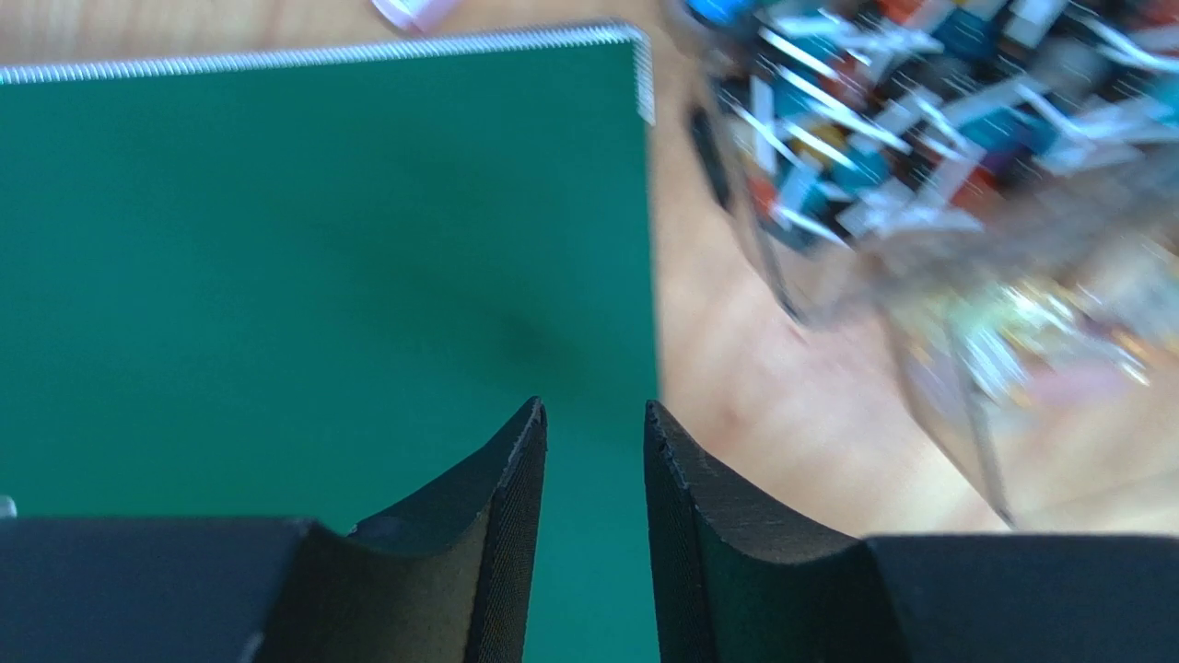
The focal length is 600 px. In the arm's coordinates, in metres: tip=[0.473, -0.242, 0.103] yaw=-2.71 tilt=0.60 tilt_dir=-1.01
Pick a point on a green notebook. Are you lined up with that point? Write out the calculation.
Green notebook: pixel (318, 262)
Where the gripper would land if it went straight down: (615, 327)
Error right in the image ≈ -0.106 m
Error up in the image ≈ 0.026 m
Image right, in the arm's axes = (cos(yaw), sin(yaw)) = (cos(-2.71), sin(-2.71)) = (-0.908, -0.418)
Image up, in the arm's axes = (-sin(yaw), cos(yaw)) = (0.418, -0.908)
Move = error right × image right + error up × image up = -0.106 × (-0.908, -0.418) + 0.026 × (0.418, -0.908) = (0.107, 0.021) m
Target = tip + move = (0.473, -0.242) + (0.107, 0.021) = (0.580, -0.221) m
Distance to move = √(0.107² + 0.021²) = 0.109 m
Lined up (within 0.02 m)? 0.109 ≥ 0.02, so no
